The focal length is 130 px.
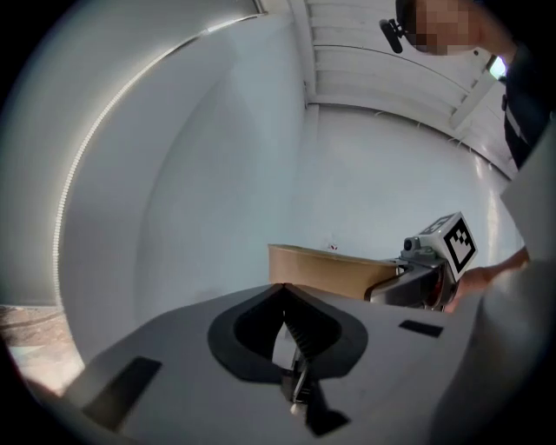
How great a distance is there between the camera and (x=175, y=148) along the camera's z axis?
146 mm

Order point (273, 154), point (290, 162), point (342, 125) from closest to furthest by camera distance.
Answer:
point (273, 154), point (290, 162), point (342, 125)

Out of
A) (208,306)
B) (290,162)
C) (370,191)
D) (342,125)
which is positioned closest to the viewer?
(208,306)

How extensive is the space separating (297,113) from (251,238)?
1.04 meters

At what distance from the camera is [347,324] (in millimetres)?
45

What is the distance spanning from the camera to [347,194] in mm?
1036

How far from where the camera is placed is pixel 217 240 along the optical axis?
0.27m

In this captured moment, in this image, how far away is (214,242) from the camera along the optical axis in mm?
263

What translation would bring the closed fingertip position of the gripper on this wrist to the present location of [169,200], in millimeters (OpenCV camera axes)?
(-168, -83, 47)

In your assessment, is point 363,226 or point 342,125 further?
point 342,125

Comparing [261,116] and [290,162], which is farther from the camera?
[290,162]

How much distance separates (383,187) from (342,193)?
0.40 m

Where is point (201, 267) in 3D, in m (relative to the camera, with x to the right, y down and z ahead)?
(-0.157, 0.093, 0.231)

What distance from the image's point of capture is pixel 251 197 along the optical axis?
1.315 ft

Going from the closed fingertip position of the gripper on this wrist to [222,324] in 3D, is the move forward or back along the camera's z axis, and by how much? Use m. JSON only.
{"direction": "back", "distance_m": 0.061}

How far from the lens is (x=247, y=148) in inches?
12.92

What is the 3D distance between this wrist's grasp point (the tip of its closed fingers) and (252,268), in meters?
0.40

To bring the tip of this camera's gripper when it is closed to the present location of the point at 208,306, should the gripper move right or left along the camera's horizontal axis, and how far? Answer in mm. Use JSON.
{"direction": "left", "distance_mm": 50}

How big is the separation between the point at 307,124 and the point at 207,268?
4.995 ft

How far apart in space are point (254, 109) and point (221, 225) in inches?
13.78

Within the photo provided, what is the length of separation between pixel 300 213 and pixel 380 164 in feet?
3.06

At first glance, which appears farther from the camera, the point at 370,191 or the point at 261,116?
the point at 370,191

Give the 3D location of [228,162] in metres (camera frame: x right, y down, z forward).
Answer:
(-0.115, -0.131, 0.271)

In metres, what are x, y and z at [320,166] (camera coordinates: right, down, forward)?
(0.374, -0.506, 1.133)

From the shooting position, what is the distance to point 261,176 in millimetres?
443

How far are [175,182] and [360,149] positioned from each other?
4.867 feet

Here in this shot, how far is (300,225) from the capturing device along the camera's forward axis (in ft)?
3.34
